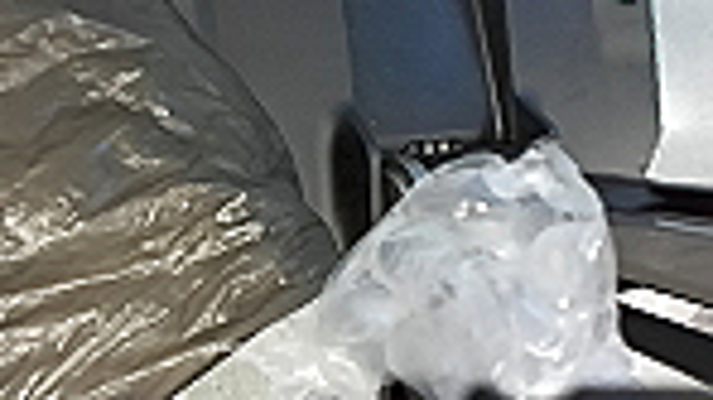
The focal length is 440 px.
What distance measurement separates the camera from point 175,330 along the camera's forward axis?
126mm

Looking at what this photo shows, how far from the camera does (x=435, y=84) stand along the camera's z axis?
469 millimetres

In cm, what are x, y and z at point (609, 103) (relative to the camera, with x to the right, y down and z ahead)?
(29.7, -11.4, 52.7)

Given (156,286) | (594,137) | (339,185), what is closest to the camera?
(156,286)

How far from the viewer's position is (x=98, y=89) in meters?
0.133

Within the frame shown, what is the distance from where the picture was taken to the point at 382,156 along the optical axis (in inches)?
13.73

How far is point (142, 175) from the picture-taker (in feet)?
0.426

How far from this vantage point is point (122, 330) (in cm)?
12.4

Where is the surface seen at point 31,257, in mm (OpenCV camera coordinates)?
(-93, 17, 121)

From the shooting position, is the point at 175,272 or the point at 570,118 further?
the point at 570,118

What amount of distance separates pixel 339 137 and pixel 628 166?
379 millimetres

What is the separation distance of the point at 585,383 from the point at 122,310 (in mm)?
136

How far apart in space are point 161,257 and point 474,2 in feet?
1.581

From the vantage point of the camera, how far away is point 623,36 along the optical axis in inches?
21.87

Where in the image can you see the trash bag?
[89, 209]

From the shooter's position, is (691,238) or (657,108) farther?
(657,108)

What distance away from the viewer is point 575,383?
0.129 metres

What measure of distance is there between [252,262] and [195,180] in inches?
1.23
